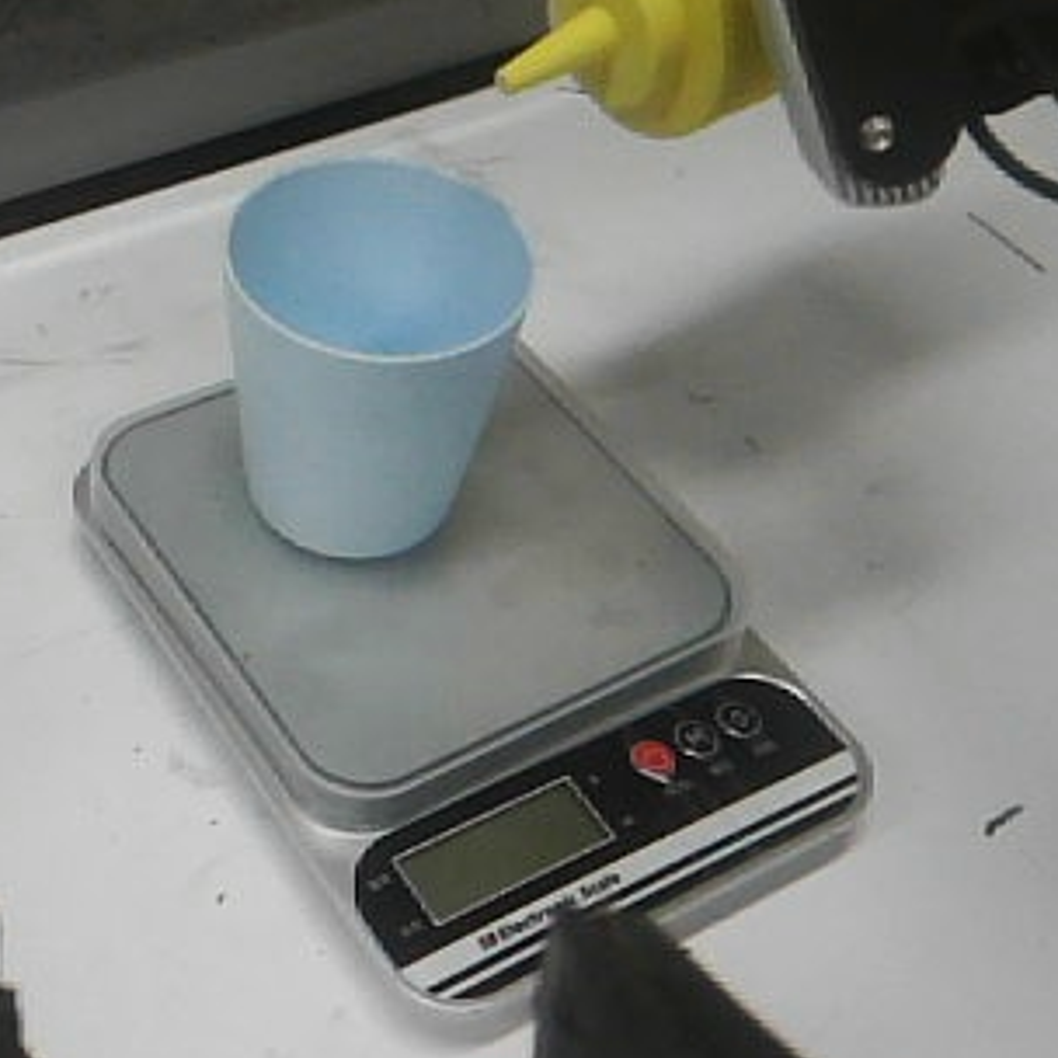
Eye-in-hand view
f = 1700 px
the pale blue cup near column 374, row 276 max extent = 9.9 cm
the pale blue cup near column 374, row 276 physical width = 6.4 cm
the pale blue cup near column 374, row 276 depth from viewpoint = 44.1 cm
